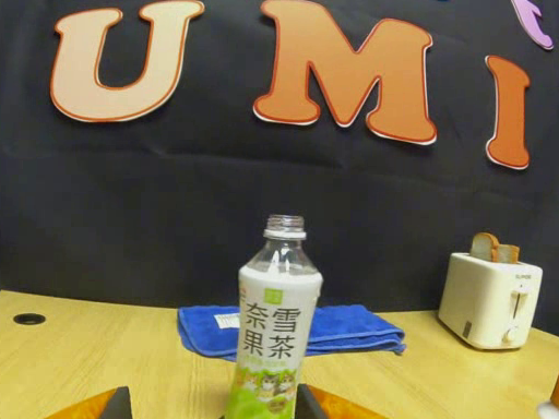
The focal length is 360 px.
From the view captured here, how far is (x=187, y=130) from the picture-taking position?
63.6 cm

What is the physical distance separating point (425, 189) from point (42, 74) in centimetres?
90.6

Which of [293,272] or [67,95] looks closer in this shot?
[293,272]

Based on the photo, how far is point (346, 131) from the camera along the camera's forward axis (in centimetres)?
69.7

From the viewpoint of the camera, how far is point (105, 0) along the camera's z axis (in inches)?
23.92

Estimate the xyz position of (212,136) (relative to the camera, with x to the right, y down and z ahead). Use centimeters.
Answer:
(-12.4, -16.0, 64.7)

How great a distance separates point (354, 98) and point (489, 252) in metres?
0.444

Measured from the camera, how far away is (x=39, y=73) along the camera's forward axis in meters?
0.594

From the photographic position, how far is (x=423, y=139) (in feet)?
2.431

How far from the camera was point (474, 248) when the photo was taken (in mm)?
660

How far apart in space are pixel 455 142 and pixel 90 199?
83.0 cm

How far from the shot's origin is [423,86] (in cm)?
74.5

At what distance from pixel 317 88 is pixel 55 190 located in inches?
22.76

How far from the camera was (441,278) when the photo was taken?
0.766 meters

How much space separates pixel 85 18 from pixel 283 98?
0.500m

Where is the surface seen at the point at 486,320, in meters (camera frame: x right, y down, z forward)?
(0.368, 0.198, 0.499)

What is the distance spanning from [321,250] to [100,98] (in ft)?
1.836

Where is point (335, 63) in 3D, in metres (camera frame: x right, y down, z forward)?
(0.134, -0.356, 0.692)

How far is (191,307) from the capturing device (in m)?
0.607

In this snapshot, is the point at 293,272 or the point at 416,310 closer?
the point at 293,272
